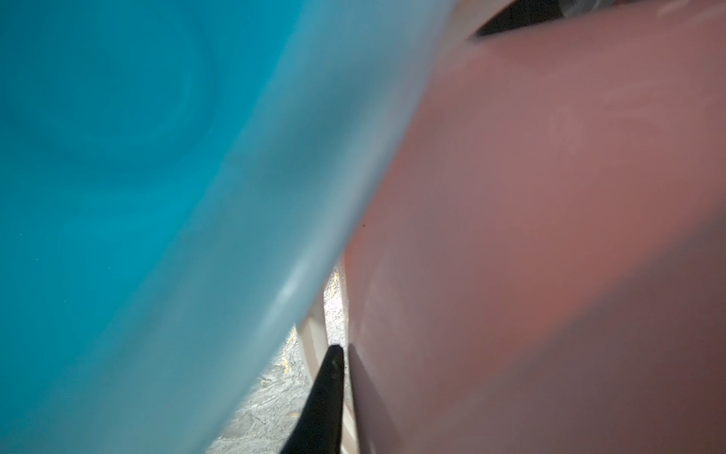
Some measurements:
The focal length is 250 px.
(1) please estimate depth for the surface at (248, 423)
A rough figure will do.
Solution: 20cm.
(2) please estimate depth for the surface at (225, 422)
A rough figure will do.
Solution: 20cm.
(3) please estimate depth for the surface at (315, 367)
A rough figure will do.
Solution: 20cm.
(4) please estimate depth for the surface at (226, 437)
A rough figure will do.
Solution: 20cm.
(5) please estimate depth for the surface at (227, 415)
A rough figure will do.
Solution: 20cm.
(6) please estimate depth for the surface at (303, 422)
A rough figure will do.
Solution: 7cm.
